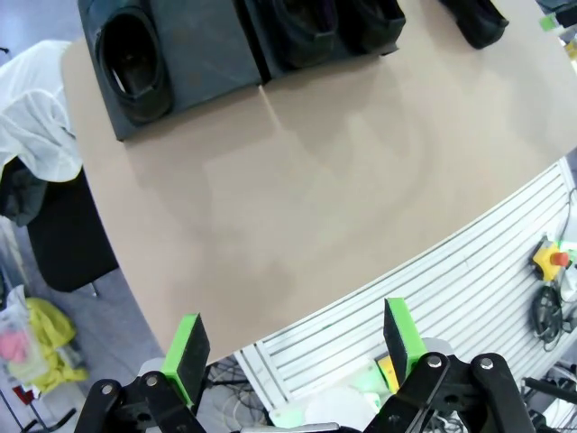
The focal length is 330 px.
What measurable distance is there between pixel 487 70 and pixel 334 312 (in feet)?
1.96

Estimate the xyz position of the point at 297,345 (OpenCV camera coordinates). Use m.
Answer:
(0.014, 0.243, 0.612)

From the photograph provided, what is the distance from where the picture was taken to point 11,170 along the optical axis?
2.392 ft

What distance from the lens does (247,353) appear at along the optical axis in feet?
1.97

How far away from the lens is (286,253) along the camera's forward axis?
475 millimetres

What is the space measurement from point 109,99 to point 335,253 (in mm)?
396

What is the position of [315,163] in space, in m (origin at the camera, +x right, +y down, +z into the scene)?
(0.037, -0.088, 0.486)

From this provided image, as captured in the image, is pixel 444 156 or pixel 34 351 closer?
pixel 444 156

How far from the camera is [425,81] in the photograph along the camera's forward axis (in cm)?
52.0

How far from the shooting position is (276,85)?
18.98 inches

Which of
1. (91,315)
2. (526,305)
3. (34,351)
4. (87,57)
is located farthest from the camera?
(91,315)

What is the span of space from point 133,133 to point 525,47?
34.21 inches

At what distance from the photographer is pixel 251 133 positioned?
474 mm

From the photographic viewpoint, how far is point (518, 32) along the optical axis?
572mm

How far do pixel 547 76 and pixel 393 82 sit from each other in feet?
1.62

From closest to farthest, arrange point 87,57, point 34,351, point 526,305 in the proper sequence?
1. point 87,57
2. point 526,305
3. point 34,351

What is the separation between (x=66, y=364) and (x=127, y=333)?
0.34 metres

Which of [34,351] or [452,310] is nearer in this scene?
[452,310]

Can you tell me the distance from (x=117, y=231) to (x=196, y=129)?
0.19 m

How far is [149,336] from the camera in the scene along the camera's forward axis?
132.4 cm

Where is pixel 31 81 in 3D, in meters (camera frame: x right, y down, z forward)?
(-0.649, -0.351, 0.576)

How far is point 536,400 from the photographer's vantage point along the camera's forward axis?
0.67 meters

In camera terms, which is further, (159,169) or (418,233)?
(418,233)
